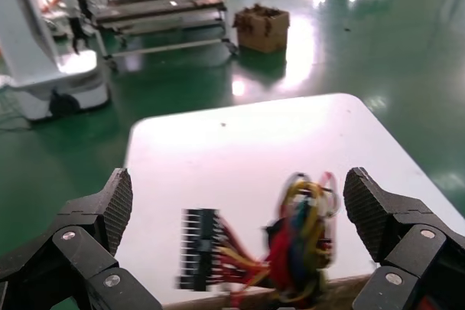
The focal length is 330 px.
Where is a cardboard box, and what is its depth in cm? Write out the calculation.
Position in the image: (262, 22)
Edges: (234, 24), (287, 33)
Size in the image = √((287 − 234)² + (33 − 24)²) = 54 px
Actual size ≈ 47.6 cm
Distance from the camera = focal length × actual size ÷ size in the image = 330 × 47.6 ÷ 54 = 290.9 cm
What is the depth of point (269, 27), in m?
2.65
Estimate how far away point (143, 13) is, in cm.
270.9
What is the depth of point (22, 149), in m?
2.15
